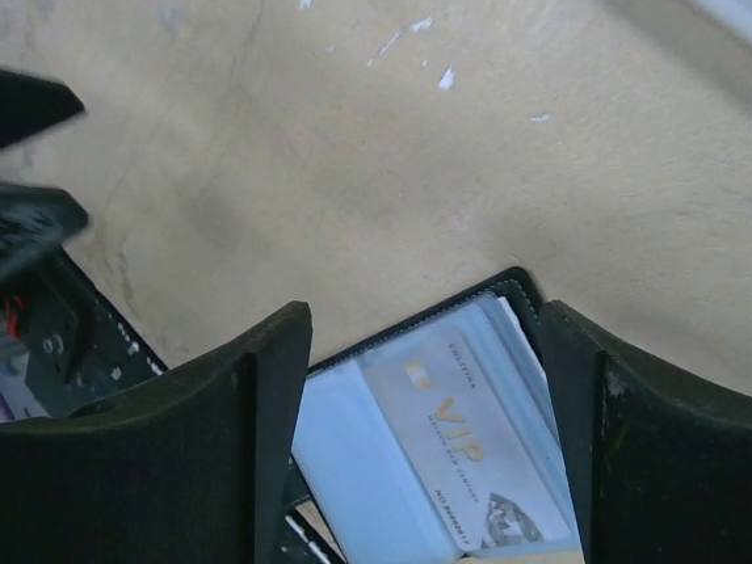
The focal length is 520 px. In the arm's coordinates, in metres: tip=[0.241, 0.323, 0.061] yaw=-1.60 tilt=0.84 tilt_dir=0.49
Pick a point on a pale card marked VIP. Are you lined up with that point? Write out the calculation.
Pale card marked VIP: pixel (479, 440)
Spot straight below the gripper: (488, 277)
Gap right in the image ≈ 0.002 m
Gap up in the image ≈ -0.061 m
Image right, in the arm's axes = (cos(yaw), sin(yaw)) = (cos(-1.60), sin(-1.60)) = (-0.029, -1.000)
Image up, in the arm's axes = (-sin(yaw), cos(yaw)) = (1.000, -0.029)
Move = gap right * image right + gap up * image up = 0.002 * (-0.029, -1.000) + (-0.061) * (1.000, -0.029) = (-0.061, 0.000) m
New position = tip + move = (0.241, 0.323) + (-0.061, 0.000) = (0.180, 0.323) m
Distance to move = sqrt((-0.061)^2 + 0.000^2) = 0.061 m
Lined up (within 0.02 m)? 0.061 >= 0.02, so no
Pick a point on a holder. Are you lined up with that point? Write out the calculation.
Holder: pixel (341, 459)
Spot straight below the gripper: (488, 277)
Gap right in the image ≈ -0.070 m
Gap up in the image ≈ -0.094 m
Image right, in the arm's axes = (cos(yaw), sin(yaw)) = (cos(-1.60), sin(-1.60)) = (-0.029, -1.000)
Image up, in the arm's axes = (-sin(yaw), cos(yaw)) = (1.000, -0.029)
Move = gap right * image right + gap up * image up = -0.070 * (-0.029, -1.000) + (-0.094) * (1.000, -0.029) = (-0.092, 0.073) m
New position = tip + move = (0.241, 0.323) + (-0.092, 0.073) = (0.149, 0.396) m
Distance to move = sqrt((-0.092)^2 + 0.073^2) = 0.117 m
Lined up (within 0.02 m)? 0.117 >= 0.02, so no
